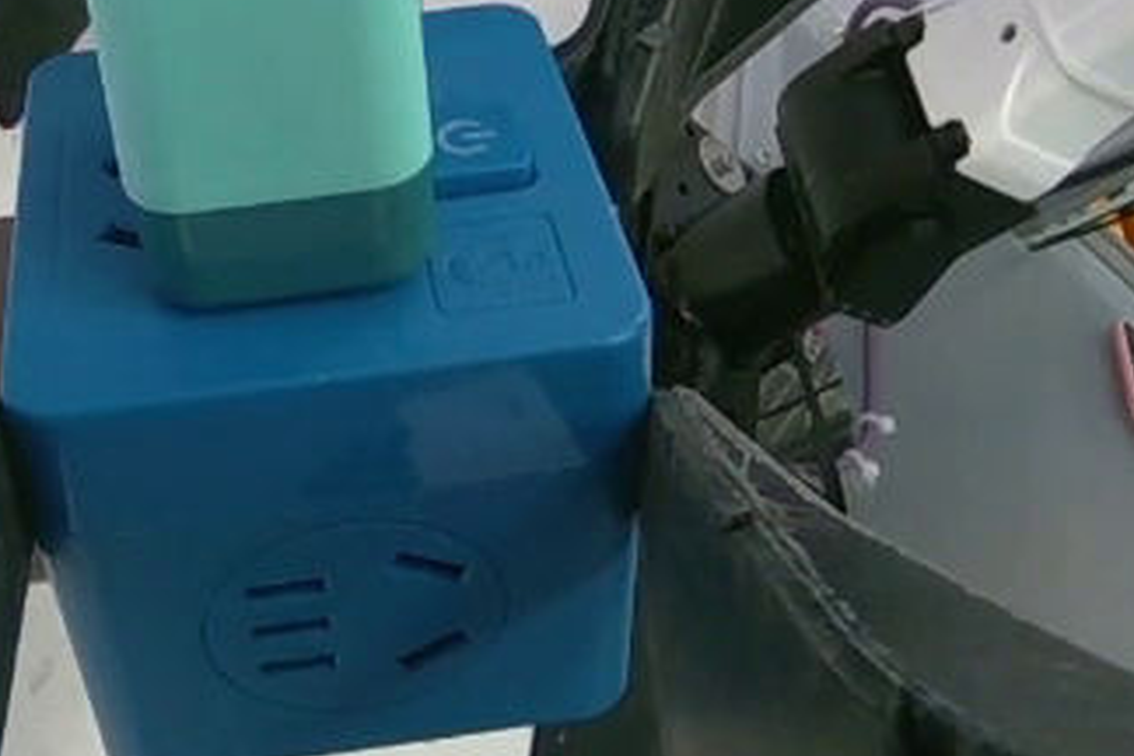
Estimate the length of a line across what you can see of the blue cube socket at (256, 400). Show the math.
Real size: about 5.5 cm
Edges: (19, 430), (652, 351)
Size in pixels = sqrt((652 - 19)^2 + (430 - 351)^2) = 638 px
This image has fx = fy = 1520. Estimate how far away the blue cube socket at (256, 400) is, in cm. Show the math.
Depth = focal length * real size / size in pixels = 1520 * 5.5 / 638 = 13.1 cm
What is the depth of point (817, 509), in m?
0.108
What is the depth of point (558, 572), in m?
0.147
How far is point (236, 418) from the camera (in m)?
0.132
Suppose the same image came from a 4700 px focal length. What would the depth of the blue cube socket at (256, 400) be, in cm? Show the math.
Depth = focal length * real size / size in pixels = 4700 * 5.5 / 638 = 40.5 cm
